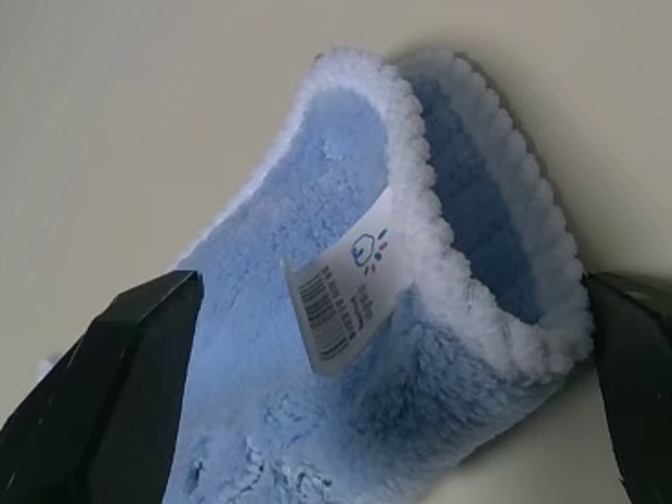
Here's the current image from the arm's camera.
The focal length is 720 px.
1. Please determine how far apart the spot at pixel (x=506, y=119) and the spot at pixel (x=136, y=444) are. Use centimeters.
approx. 9.3 cm
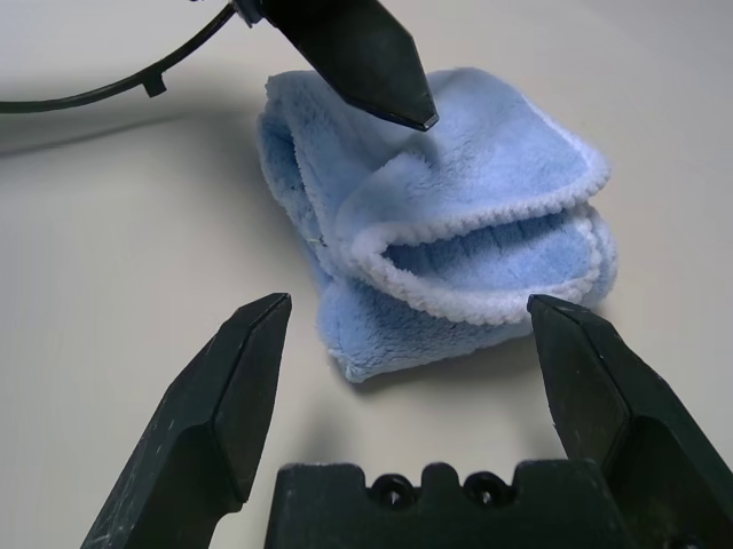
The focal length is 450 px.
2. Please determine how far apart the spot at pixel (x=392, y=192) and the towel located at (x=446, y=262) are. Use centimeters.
approx. 3.1 cm
